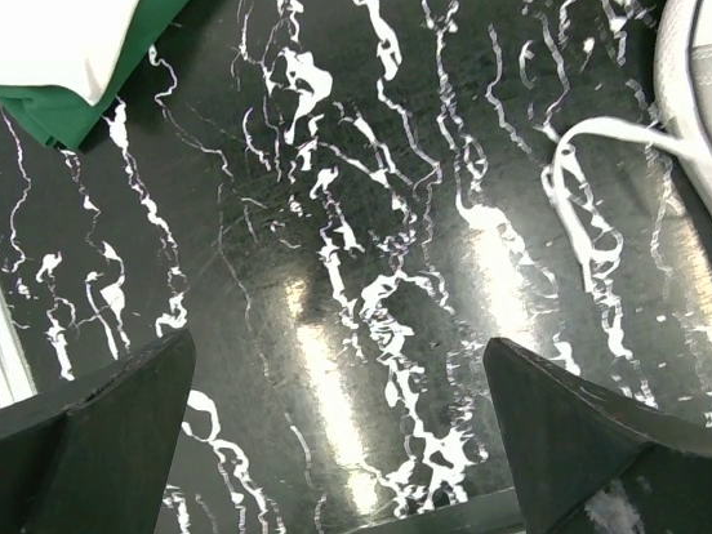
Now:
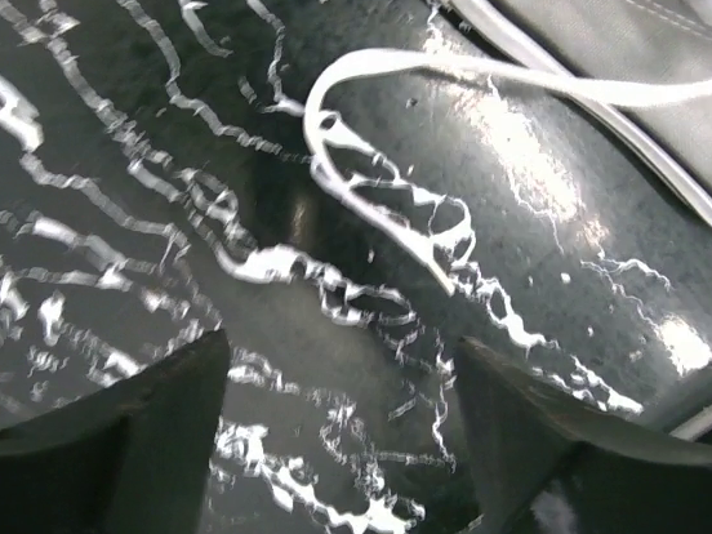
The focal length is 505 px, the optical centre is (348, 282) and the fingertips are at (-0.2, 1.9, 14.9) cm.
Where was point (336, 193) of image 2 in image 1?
[549, 195]
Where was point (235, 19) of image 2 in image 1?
[545, 73]
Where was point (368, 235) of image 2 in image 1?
[554, 230]
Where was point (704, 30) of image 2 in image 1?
out of view
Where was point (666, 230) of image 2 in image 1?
out of view
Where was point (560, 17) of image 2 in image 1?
out of view
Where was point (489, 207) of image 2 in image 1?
[633, 249]
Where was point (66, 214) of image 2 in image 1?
[378, 124]
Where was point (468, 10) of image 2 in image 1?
[681, 127]
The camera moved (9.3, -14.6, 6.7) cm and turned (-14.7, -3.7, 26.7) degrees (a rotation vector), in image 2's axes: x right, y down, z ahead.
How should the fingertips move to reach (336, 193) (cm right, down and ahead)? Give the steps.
In image 1: (549, 195)
Lens distortion: small
Corrected for the turn = (549, 195) rotated by (14.7, 3.7, -26.7) degrees = (509, -52)
Disparity in y = -52 - 193 = -245 px
Pixels from centre = -52 - 282 = -334 px
Depth = (focal length * move down - pixels from centre * move ahead) / disparity = (505 * (-14.6) - (-334) * 6.7) / (-245) = (-7373 - (-2237.8)) / (-245) = -5135.2 / (-245) = 21.0 cm
Right of the camera = (x - centre x) * depth / focal length = (336 - 348) * 21.0 / 505 = -0.5 cm
Down from the camera = (y - centre y) * depth / focal length = (193 - 282) * 21.0 / 505 = -3.7 cm
Offset = (right, down, depth) - fingertips = (-0.5, -3.7, 21.0) - (-0.2, 1.9, 14.9) = (-0.3, -5.6, 6.1) cm
Would closing now pinch that exact spot? no
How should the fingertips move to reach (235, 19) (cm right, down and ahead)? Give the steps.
In image 1: (545, 73)
Lens distortion: small
Corrected for the turn = (545, 73) rotated by (14.7, 3.7, -26.7) degrees = (449, -200)
Disparity in y = -200 - 19 = -219 px
Pixels from centre = -200 - 282 = -482 px
Depth = (focal length * move down - pixels from centre * move ahead) / disparity = (505 * (-14.6) - (-482) * 6.7) / (-219) = (-7373 - (-3229.4)) / (-219) = -4143.6 / (-219) = 18.9 cm
Right of the camera = (x - centre x) * depth / focal length = (235 - 348) * 18.9 / 505 = -4.2 cm
Down from the camera = (y - centre y) * depth / focal length = (19 - 282) * 18.9 / 505 = -9.8 cm
Offset = (right, down, depth) - fingertips = (-4.2, -9.8, 18.9) - (-0.2, 1.9, 14.9) = (-4.0, -11.7, 4.0) cm
Would closing now pinch that exact spot? no
